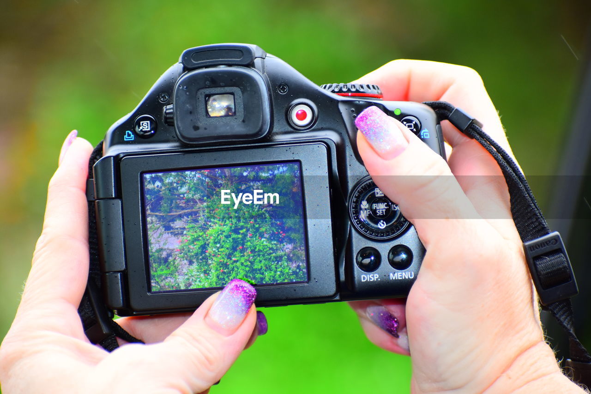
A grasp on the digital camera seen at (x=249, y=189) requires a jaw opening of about 119 millimeters.
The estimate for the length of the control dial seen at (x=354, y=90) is 21 millimeters.
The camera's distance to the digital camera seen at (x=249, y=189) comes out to 274 millimeters.
